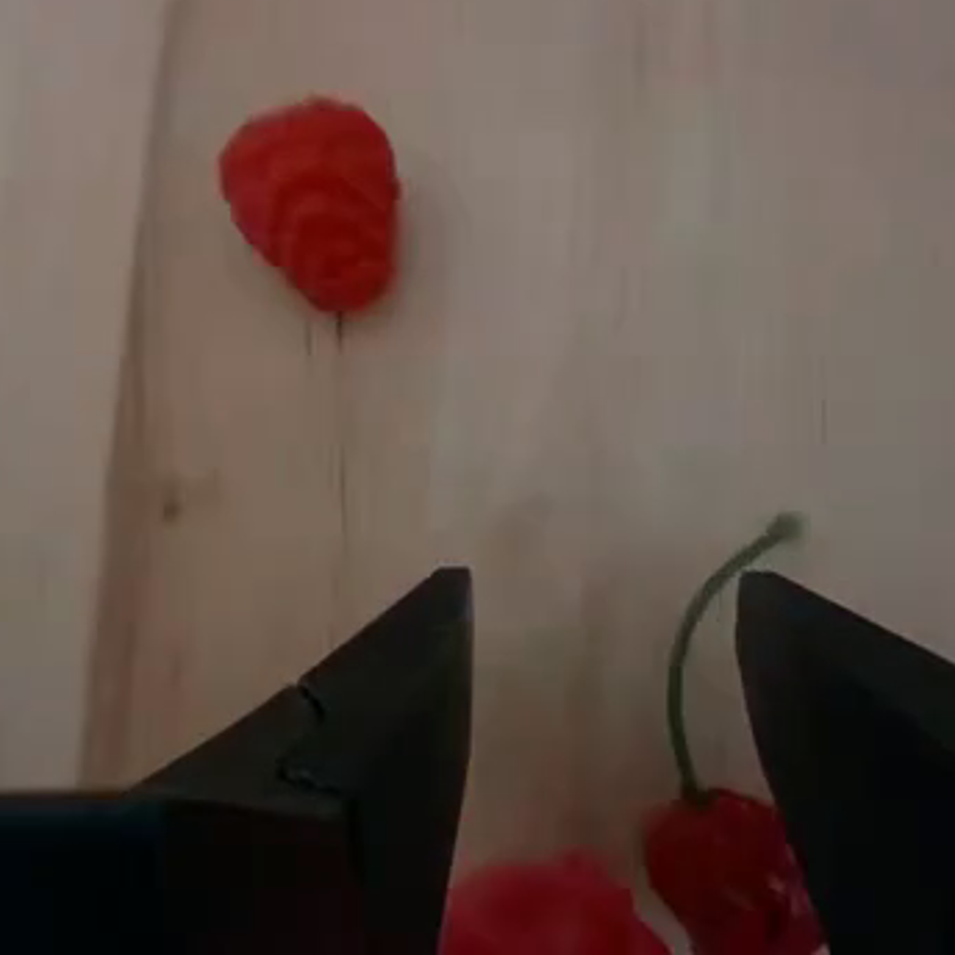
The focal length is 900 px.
From the camera's spot, on which side of the cherry at pixel (728, 859) should I tell someone to look for the raspberry, left or right? Answer: left
Does the raspberry appear somewhere other than left of the photo's centre? Answer: no
